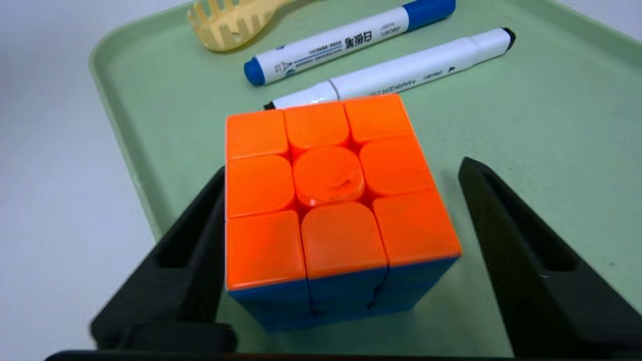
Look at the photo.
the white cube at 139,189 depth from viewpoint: White cube not found.
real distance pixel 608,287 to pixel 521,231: 0.9 inches.
